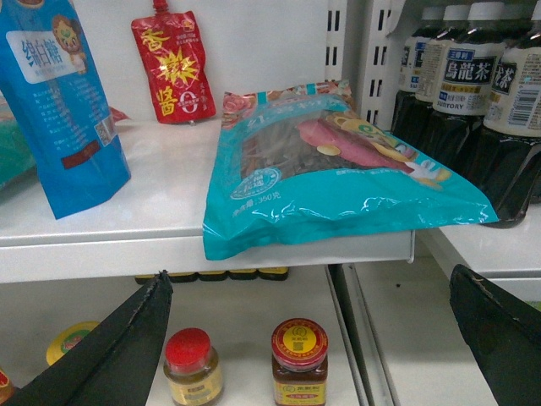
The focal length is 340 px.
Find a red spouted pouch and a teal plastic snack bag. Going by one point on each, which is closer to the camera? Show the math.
Red spouted pouch: at (173, 68), depth ≈ 49.9 cm
Teal plastic snack bag: at (338, 169), depth ≈ 25.8 cm
Compare the depths: 25.8 < 49.9
Closer: teal plastic snack bag
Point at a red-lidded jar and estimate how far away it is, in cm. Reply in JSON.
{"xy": [193, 368], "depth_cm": 39.7}
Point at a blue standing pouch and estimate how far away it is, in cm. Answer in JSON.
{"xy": [59, 101], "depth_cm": 26.0}
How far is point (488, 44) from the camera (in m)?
0.344
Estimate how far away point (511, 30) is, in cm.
34.7
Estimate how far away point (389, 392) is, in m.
0.478
